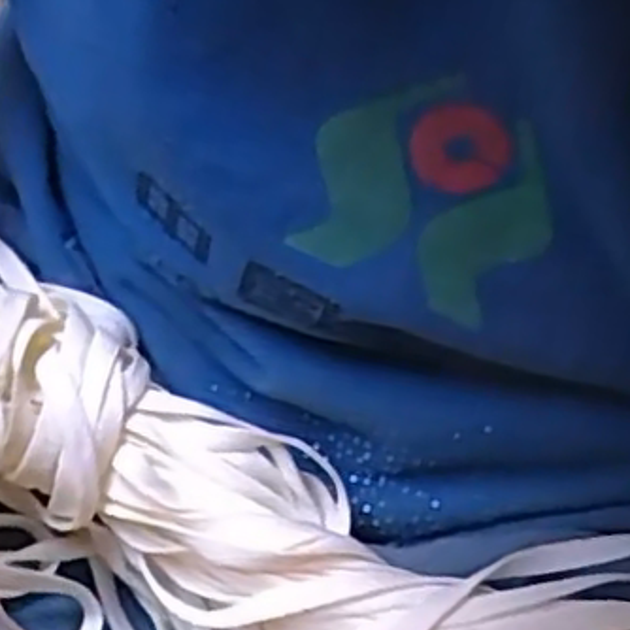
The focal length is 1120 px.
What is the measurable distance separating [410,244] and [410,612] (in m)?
0.103

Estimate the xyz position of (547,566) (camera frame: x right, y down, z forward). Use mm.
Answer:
(68, 74, 322)

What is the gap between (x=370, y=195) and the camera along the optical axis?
0.293m

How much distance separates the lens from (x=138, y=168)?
0.311m

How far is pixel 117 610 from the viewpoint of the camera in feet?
1.171

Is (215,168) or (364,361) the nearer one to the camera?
(215,168)

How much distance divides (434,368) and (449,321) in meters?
0.027

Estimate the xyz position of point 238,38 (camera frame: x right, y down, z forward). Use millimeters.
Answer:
(-18, -65, 268)

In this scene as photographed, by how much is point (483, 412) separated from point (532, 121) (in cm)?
9.4

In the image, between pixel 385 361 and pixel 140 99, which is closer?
pixel 140 99

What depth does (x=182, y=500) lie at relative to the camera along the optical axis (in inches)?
12.96

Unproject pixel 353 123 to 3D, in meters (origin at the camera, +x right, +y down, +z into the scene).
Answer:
(0.010, -0.048, 0.283)

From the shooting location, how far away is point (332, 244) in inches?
11.69

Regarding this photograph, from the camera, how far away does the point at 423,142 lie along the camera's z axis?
0.941ft

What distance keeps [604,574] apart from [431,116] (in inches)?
5.60

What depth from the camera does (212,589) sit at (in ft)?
1.084

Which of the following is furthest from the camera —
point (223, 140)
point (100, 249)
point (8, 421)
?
point (100, 249)

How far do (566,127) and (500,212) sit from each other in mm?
35

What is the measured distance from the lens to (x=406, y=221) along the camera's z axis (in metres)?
0.297

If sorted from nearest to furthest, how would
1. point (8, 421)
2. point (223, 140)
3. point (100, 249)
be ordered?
point (223, 140) < point (8, 421) < point (100, 249)

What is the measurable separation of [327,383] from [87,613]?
10.5 centimetres

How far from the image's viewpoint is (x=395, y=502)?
0.352 meters

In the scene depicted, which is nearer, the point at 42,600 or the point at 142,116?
the point at 142,116
